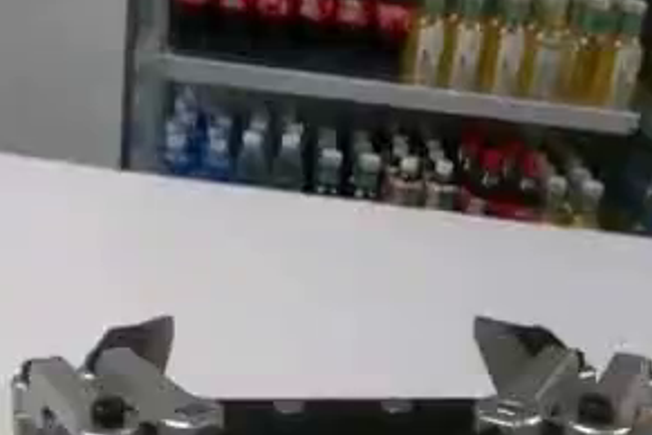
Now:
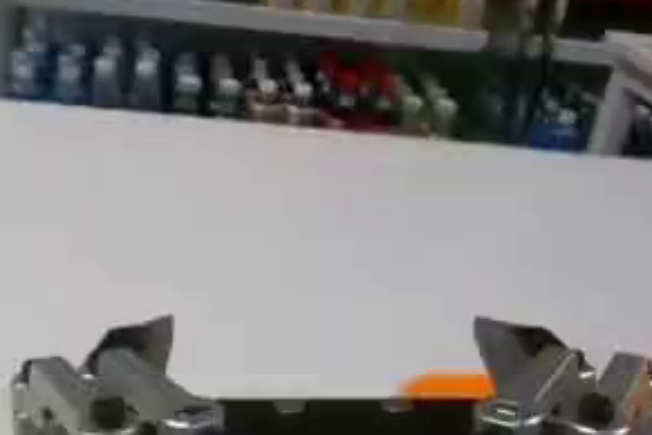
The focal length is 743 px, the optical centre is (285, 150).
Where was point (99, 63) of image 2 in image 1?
[247, 136]
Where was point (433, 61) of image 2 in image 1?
[578, 141]
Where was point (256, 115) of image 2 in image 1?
[395, 191]
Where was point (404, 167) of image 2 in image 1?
[574, 257]
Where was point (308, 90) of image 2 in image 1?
[449, 167]
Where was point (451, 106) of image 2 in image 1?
[597, 188]
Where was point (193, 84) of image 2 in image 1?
[335, 158]
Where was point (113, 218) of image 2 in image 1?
[295, 297]
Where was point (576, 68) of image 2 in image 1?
out of view
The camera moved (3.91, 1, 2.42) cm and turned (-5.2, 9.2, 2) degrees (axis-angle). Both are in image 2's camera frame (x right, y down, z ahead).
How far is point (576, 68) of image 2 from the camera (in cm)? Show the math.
In image 1: out of view, so can't triangulate
Estimated depth ≈ 156.4 cm
